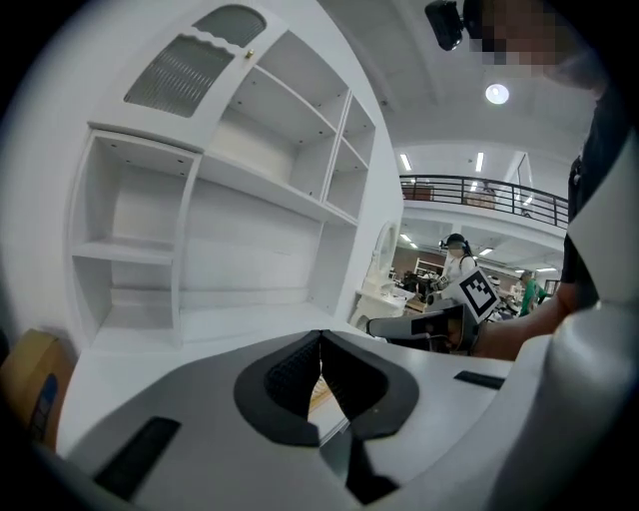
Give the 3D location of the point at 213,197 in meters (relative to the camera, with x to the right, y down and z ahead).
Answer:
(-0.400, -0.225, 0.480)

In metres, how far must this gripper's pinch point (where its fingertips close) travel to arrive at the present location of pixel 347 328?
0.683

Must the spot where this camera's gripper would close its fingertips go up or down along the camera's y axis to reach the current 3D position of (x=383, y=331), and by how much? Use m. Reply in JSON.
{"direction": "down", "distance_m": 0.044}

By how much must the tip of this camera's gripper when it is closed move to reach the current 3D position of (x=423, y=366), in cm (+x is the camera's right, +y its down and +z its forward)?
(3.7, -0.6, -6.2)

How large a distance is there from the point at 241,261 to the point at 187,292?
254mm

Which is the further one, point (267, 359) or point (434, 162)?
point (434, 162)

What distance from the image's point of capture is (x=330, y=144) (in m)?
0.530

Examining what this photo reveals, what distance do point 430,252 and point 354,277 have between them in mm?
4752

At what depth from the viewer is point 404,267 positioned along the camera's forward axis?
5106mm

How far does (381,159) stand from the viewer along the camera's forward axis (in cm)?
133.6

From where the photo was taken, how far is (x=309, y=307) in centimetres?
84.9

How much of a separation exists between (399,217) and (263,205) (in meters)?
2.195

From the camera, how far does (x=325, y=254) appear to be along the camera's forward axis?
885 mm

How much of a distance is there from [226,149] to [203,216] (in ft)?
0.900

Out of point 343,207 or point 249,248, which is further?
point 343,207

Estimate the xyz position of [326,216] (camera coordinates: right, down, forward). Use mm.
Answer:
(37, -195, 707)

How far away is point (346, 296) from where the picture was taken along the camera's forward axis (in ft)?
4.521

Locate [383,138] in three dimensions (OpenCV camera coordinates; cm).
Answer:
(69.1, -126.8, 129.5)

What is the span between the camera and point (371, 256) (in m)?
1.610

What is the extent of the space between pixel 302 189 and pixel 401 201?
82.63 inches

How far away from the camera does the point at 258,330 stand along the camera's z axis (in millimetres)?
508

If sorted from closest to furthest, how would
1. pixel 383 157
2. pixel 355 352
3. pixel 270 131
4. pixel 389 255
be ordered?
pixel 355 352 → pixel 270 131 → pixel 383 157 → pixel 389 255

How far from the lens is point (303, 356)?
0.254 ft

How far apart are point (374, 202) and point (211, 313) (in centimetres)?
151.5

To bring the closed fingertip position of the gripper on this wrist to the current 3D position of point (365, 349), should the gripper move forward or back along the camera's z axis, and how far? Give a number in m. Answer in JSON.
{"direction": "back", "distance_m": 0.039}

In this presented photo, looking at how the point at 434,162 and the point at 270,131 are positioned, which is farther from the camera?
the point at 434,162

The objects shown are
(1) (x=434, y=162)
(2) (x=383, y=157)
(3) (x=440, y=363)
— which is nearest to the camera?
(3) (x=440, y=363)
